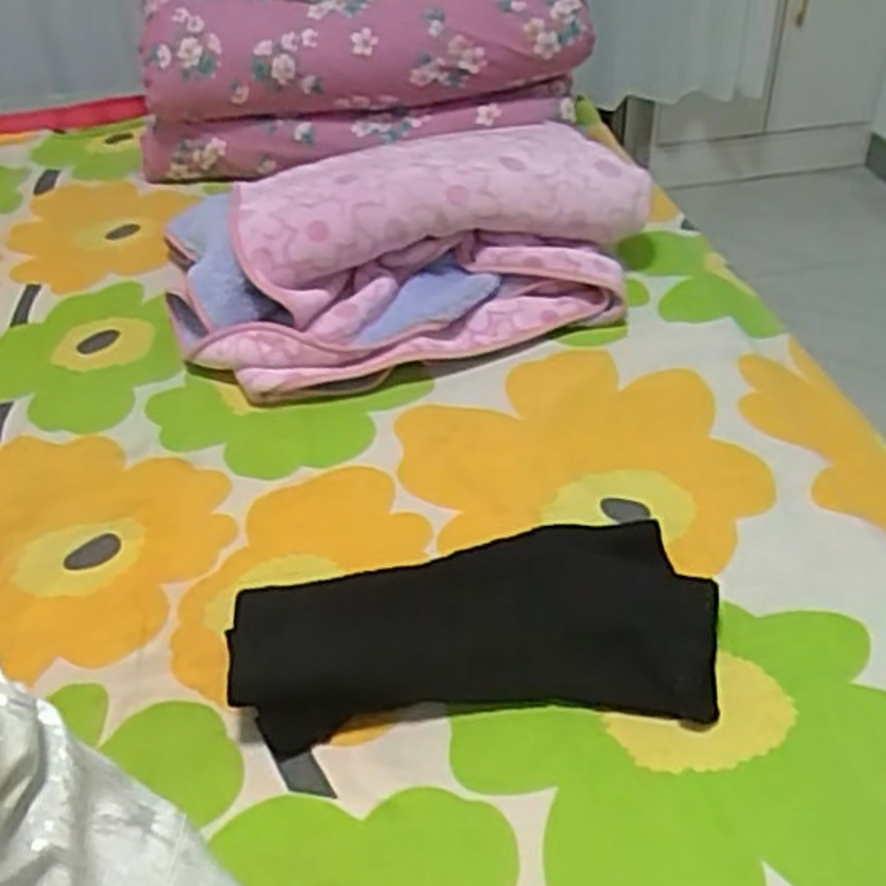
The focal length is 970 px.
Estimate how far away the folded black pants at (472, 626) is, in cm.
73.0
